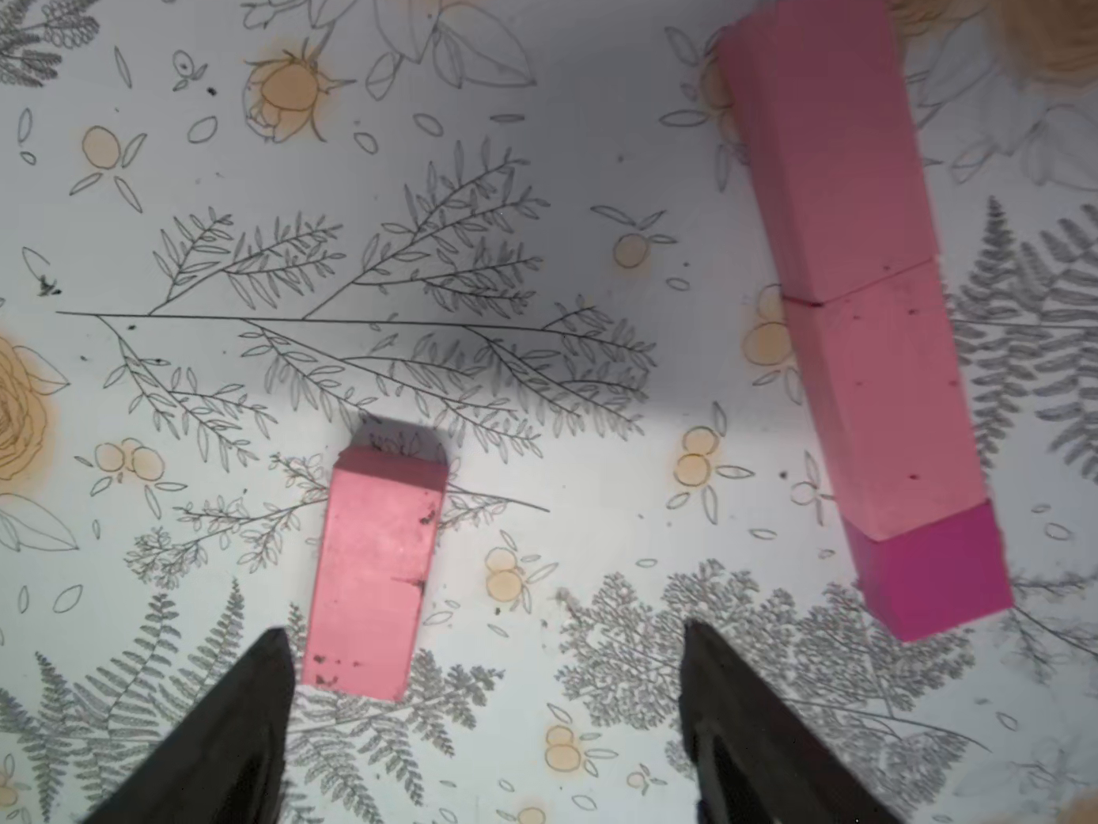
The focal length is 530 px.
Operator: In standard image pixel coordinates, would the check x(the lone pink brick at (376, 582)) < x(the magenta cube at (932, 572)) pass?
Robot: yes
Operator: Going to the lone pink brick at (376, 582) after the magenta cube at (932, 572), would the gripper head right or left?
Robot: left
